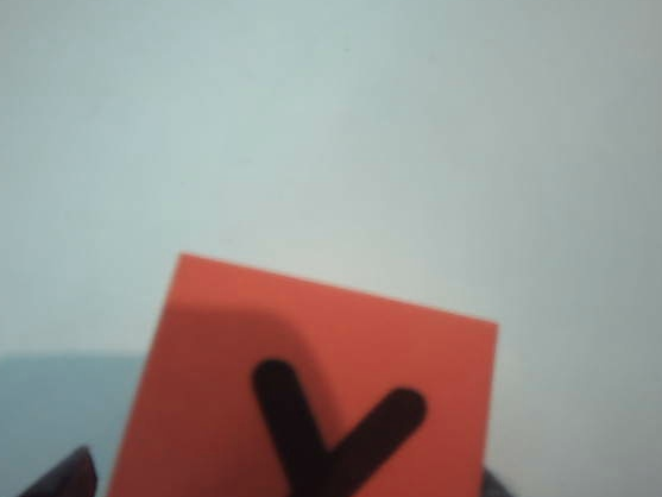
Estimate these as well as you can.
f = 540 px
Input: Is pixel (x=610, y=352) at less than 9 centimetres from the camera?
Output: no
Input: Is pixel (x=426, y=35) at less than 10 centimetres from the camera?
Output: no
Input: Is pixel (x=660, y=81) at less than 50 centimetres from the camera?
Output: yes
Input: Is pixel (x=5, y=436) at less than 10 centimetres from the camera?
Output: no
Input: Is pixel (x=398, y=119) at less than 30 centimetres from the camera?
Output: yes
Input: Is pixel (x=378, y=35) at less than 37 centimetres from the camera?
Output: yes
